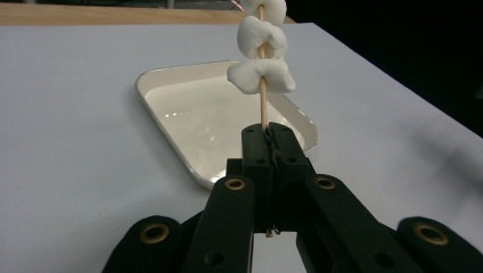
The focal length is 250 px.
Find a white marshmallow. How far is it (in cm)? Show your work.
Pixel: (259, 32)
Endpoints: (237, 37), (285, 37)
Apparent size = 285 − 237 = 48 px
Actual size ≈ 2.1 cm
Distance from the camera = focal length × actual size ÷ apparent size = 250 × 2.1 ÷ 48 = 10.9 cm
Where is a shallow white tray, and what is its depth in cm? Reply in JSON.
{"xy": [202, 110], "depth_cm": 25.5}
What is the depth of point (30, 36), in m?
0.26
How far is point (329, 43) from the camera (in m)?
0.52
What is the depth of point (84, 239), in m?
0.15
